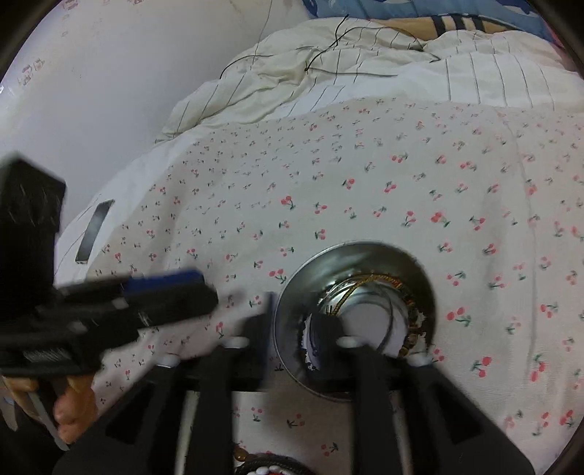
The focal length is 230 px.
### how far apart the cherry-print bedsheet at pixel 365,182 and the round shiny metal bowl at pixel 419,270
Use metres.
0.137

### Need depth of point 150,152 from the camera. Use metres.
0.474

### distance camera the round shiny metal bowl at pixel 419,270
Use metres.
0.114

